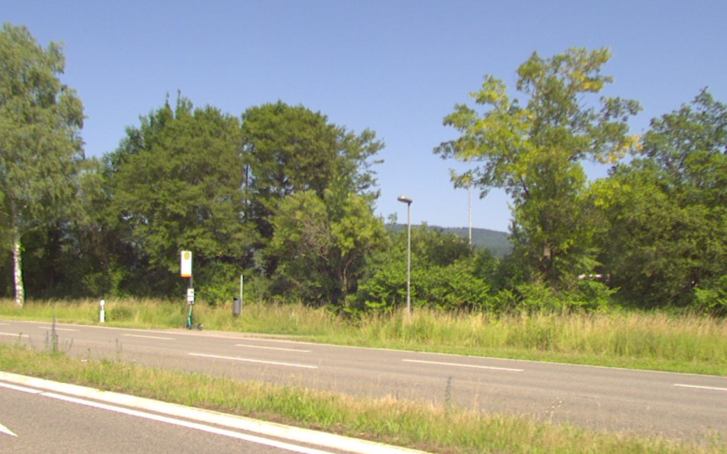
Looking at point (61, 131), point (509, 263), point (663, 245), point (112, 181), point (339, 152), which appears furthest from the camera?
point (112, 181)

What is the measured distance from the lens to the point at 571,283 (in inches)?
1238

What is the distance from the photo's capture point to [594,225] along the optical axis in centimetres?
3079

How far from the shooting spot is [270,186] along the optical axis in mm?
42589

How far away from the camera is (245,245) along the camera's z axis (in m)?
41.5

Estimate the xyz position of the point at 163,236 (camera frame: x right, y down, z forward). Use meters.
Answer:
(-13.29, 0.65, 45.54)

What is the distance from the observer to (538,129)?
35498mm

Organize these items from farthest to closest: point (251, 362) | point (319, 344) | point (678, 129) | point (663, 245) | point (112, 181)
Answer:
point (112, 181), point (678, 129), point (663, 245), point (319, 344), point (251, 362)

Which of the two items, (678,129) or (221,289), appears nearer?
(678,129)

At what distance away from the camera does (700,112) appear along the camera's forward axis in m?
31.2

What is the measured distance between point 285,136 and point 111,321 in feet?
48.0

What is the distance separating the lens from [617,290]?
32.0m

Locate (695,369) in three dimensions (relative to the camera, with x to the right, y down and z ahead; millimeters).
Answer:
(7789, 3282, 16650)

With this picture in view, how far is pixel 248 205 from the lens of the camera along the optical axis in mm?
47360

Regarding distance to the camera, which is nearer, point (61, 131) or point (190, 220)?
point (190, 220)

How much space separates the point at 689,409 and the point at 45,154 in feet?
132

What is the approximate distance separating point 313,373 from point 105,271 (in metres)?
43.0

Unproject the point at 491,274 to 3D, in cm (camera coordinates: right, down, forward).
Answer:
(619, 225, 3411)

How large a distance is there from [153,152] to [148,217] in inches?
386

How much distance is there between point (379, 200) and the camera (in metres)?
44.2

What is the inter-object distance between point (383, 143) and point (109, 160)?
69.7 ft

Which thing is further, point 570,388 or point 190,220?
point 190,220

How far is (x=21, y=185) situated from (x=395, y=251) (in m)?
22.7
